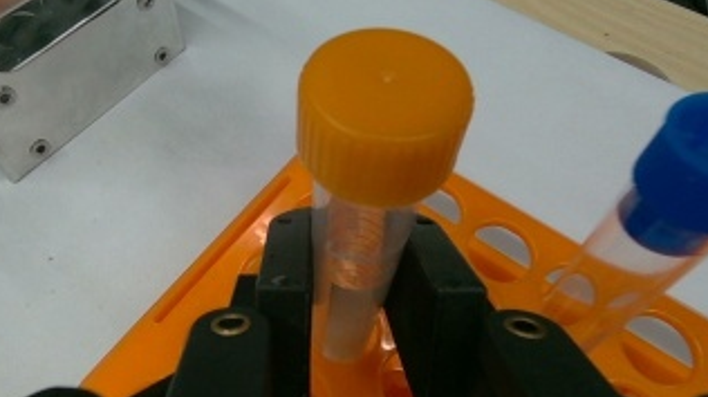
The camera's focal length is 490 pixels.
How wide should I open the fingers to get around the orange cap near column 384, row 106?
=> 1.9 cm
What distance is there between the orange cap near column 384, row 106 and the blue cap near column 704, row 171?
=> 4.0 cm
